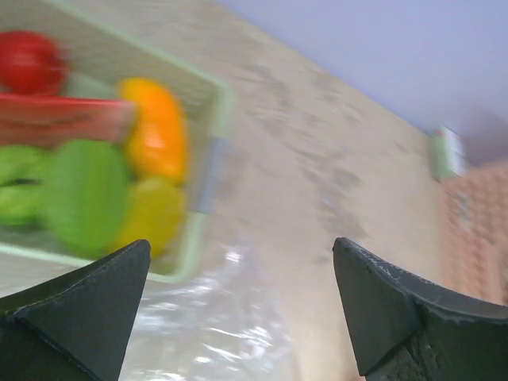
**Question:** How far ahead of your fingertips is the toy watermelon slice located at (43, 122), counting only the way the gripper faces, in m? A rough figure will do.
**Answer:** 0.13 m

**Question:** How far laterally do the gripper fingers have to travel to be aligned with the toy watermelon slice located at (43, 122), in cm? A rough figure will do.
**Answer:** 17 cm left

